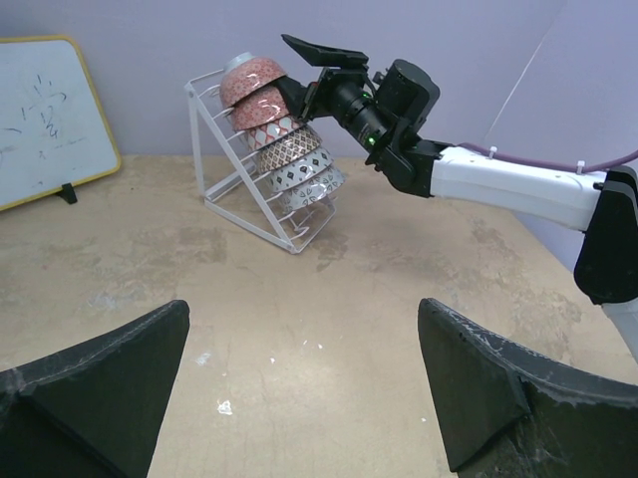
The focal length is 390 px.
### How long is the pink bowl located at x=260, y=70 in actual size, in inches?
3.8

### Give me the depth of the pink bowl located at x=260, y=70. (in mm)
561

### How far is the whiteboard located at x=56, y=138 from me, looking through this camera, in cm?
58.4

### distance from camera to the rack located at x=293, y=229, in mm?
694

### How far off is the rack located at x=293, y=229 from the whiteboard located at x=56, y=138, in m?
0.394

